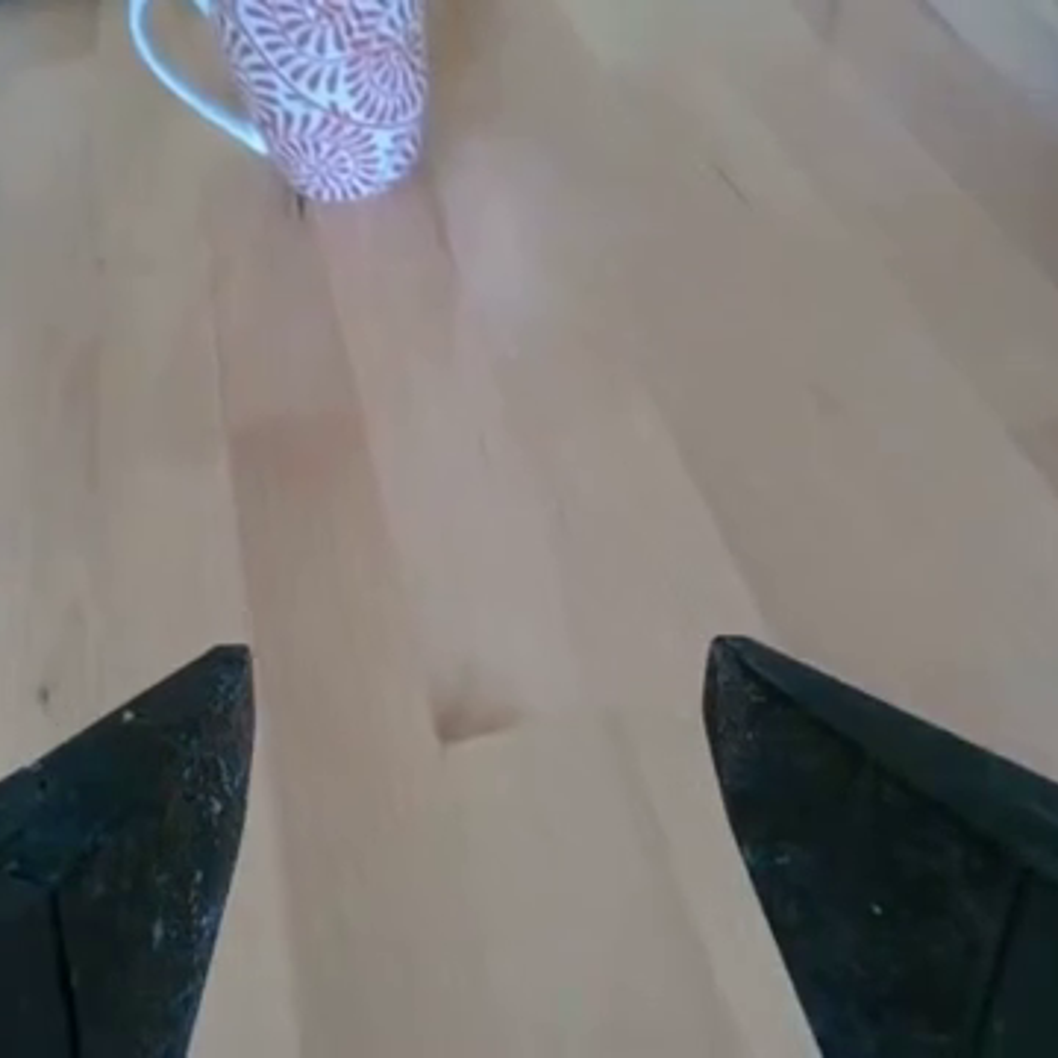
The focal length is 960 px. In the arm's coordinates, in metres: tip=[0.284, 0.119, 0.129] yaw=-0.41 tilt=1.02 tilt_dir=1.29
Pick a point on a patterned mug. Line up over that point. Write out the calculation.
Patterned mug: pixel (324, 57)
Spot straight below the gripper: (569, 972)
Gap right in the picture: about -0.049 m
Gap up in the picture: about 0.291 m
Picture right, in the arm's axes = (cos(yaw), sin(yaw)) = (cos(-0.41), sin(-0.41)) = (0.917, -0.399)
Picture up, in the arm's axes = (-sin(yaw), cos(yaw)) = (0.399, 0.917)
Move = gap right * picture right + gap up * picture up = -0.049 * (0.917, -0.399) + 0.291 * (0.399, 0.917) = (0.071, 0.286) m
New position = tip + move = (0.284, 0.119) + (0.071, 0.286) = (0.355, 0.405) m
Length of the move = sqrt(0.071^2 + 0.286^2) = 0.295 m
Lined up already (within 0.02 m)? 0.295 >= 0.02, so no
